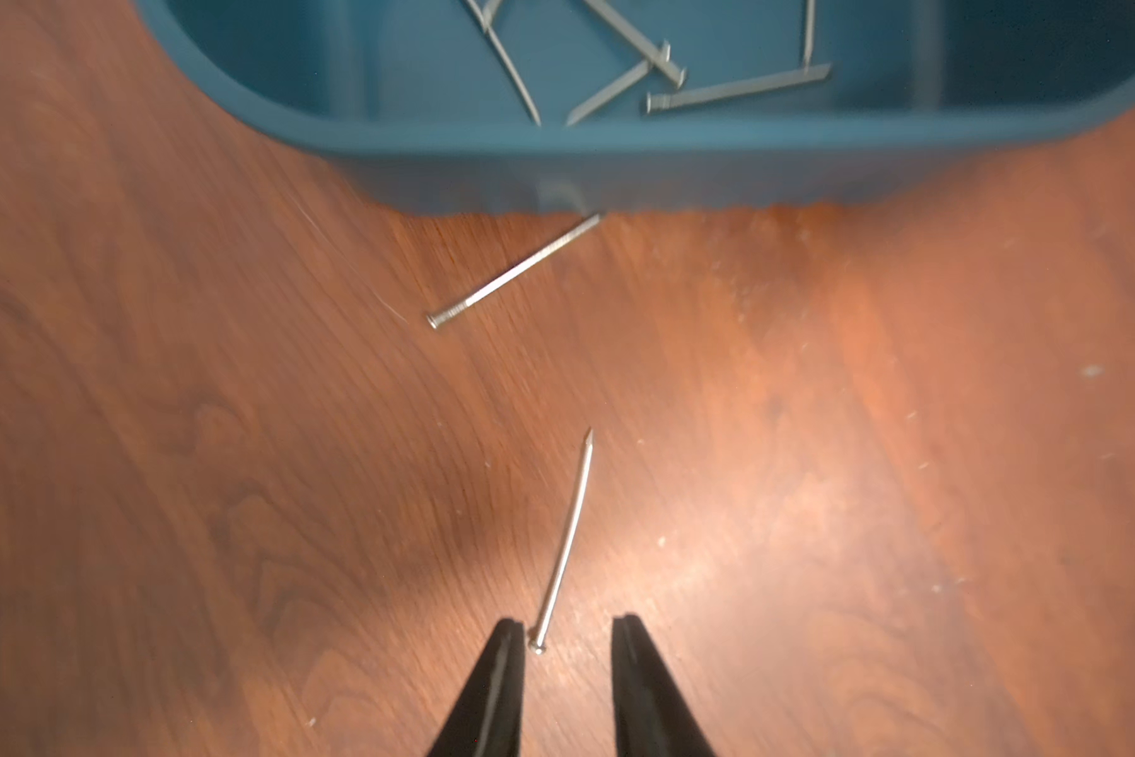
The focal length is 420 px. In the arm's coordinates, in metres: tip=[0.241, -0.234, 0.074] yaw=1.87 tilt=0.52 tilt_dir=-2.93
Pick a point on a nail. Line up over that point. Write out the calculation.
Nail: at (797, 77)
Going straight down, the gripper lands at: (566, 539)
Offset right in the picture ≈ 0.086 m
Offset up in the picture ≈ 0.158 m
Picture right, in the arm's axes = (cos(yaw), sin(yaw)) = (cos(1.87), sin(1.87)) = (-0.295, 0.956)
Picture up, in the arm's axes = (-sin(yaw), cos(yaw)) = (-0.956, -0.295)
Move = offset right × picture right + offset up × picture up = 0.086 × (-0.295, 0.956) + 0.158 × (-0.956, -0.295) = (-0.176, 0.036) m
Target = tip + move = (0.241, -0.234) + (-0.176, 0.036) = (0.065, -0.198) m
Distance to move = √((-0.176)² + 0.036²) = 0.180 m
Lined up before moving (within 0.02 m)? 0.180 ≥ 0.02, so no
